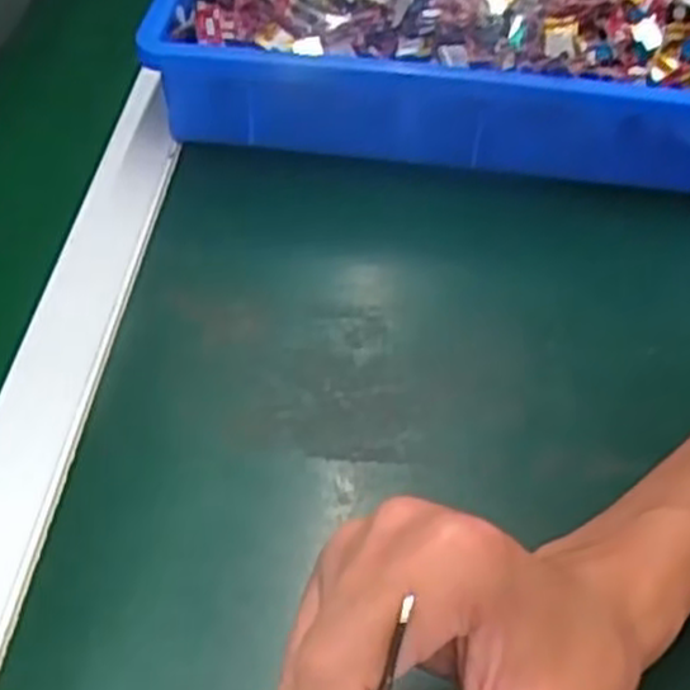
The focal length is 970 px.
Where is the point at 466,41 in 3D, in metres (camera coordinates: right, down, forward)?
(0.068, -0.172, 0.581)

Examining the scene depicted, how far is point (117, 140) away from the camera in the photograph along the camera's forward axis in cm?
56.0

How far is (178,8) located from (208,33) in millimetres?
37

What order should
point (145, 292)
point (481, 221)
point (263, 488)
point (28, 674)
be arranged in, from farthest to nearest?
point (481, 221) > point (145, 292) > point (263, 488) > point (28, 674)

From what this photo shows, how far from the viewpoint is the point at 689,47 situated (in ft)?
1.872

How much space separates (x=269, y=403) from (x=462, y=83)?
8.01 inches

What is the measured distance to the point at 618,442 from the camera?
0.428 metres

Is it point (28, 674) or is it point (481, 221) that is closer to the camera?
point (28, 674)

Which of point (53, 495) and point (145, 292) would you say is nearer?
point (53, 495)

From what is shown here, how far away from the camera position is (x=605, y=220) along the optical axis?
1.794 ft

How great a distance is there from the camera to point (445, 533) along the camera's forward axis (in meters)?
0.243

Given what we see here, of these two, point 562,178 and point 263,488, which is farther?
point 562,178

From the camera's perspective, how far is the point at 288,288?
488 mm

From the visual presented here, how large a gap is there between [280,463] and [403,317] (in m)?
0.105

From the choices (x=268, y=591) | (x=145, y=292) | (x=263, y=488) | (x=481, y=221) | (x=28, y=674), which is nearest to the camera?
(x=28, y=674)

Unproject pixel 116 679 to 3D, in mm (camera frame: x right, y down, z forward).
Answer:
(-81, 118, 329)

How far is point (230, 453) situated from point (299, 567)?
0.209 feet

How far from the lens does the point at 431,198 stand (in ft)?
1.789

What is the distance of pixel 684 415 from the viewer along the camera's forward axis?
1.426 ft

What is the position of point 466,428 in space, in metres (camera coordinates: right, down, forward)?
(0.053, 0.037, 0.428)

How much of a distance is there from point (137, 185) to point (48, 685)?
0.316 metres

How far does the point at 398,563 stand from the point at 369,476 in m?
0.166

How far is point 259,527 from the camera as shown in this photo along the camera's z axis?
1.258 feet
